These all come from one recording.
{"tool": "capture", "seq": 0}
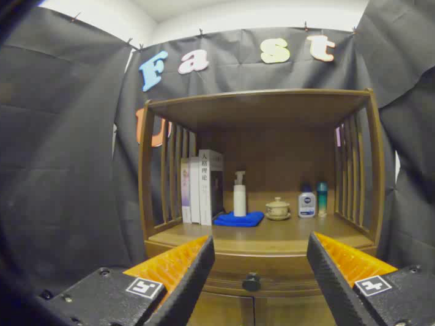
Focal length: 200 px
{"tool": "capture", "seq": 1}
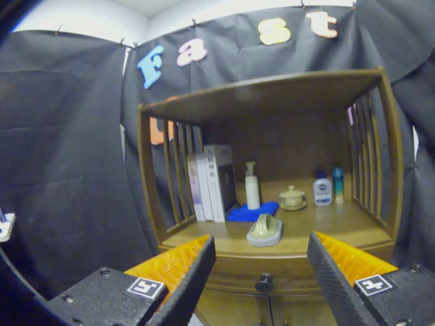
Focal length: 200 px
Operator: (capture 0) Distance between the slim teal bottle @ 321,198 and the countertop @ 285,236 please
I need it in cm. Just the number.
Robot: 27.1
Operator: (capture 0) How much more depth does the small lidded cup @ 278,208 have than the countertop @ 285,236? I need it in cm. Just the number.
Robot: 16.1
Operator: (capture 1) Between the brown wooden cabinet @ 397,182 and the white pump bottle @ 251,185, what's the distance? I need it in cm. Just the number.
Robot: 47.0
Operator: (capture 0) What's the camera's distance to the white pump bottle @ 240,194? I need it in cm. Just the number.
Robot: 68.7
